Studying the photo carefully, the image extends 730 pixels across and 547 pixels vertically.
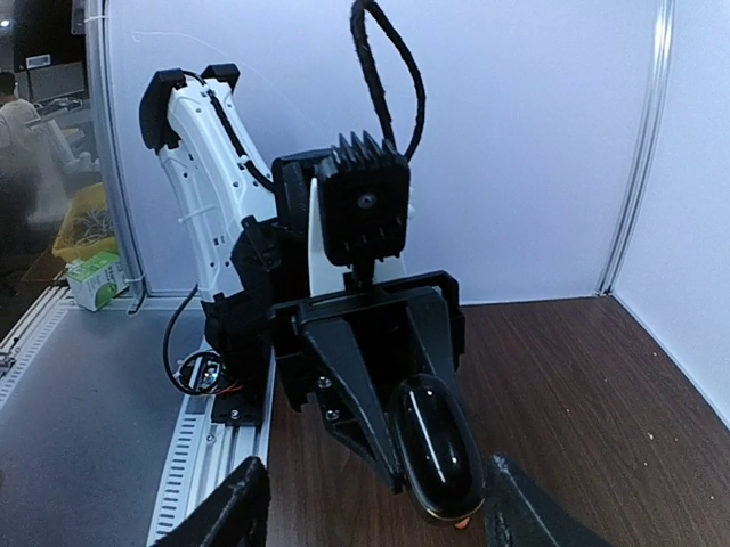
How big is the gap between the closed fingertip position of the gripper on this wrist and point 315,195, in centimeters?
11.0

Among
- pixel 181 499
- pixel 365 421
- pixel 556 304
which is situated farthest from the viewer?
pixel 556 304

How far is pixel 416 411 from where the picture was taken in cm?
11.8

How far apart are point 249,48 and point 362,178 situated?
1.657 ft

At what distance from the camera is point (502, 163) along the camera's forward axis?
642mm

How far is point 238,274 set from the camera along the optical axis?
319 millimetres

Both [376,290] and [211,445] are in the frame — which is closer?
[376,290]

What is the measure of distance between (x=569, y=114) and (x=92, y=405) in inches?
36.33

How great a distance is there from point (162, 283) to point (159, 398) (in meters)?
0.283

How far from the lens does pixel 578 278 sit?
0.793 meters

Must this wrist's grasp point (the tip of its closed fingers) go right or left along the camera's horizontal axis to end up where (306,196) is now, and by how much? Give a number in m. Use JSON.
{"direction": "left", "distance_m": 0.042}

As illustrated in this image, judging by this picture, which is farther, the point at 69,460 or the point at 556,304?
the point at 556,304

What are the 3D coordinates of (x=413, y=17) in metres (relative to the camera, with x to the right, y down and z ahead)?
(0.066, -0.389, 0.504)

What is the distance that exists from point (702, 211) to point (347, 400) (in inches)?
28.73

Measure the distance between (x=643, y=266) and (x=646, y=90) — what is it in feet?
1.213

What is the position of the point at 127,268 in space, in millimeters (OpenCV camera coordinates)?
(-465, -5, 639)

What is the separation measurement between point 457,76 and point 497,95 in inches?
3.05

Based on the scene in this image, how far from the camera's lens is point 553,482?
38.4 centimetres

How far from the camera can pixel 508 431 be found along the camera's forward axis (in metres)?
0.457

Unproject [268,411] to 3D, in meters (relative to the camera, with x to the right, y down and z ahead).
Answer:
(-0.135, 0.187, 0.478)

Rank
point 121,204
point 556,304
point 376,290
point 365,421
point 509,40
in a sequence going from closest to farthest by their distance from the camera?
point 365,421 < point 376,290 < point 509,40 < point 121,204 < point 556,304

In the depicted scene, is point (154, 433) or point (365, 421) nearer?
point (365, 421)

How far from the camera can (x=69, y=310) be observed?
2.036 feet

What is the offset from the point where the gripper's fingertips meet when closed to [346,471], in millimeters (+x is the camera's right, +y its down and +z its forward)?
(-30, 178, 315)

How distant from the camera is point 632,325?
2.148ft

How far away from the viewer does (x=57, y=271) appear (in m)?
0.735

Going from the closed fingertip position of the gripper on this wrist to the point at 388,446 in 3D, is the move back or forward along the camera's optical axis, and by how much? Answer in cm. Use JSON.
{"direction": "forward", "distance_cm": 3.4}
